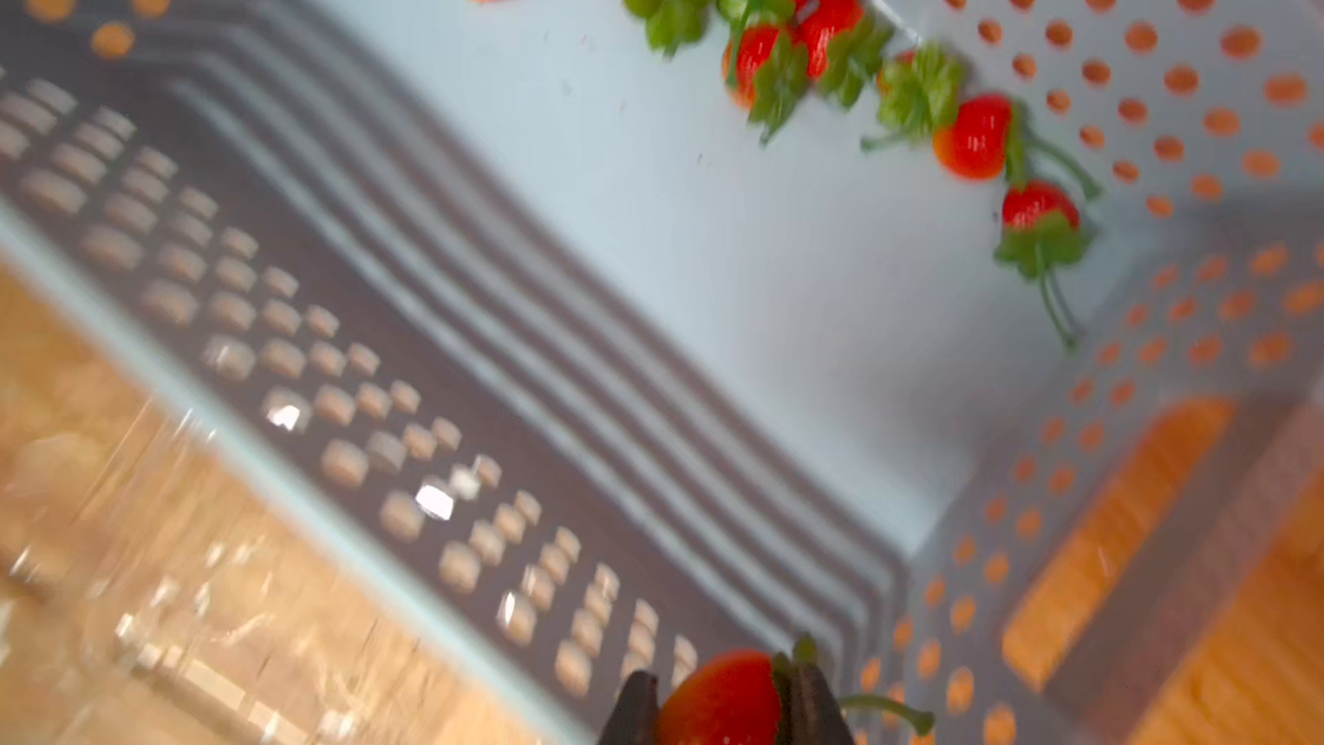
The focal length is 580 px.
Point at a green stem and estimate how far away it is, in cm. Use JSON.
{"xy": [1052, 151], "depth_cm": 20.0}
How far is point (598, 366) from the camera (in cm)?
18.9
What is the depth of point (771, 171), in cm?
19.6
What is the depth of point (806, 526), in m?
0.192
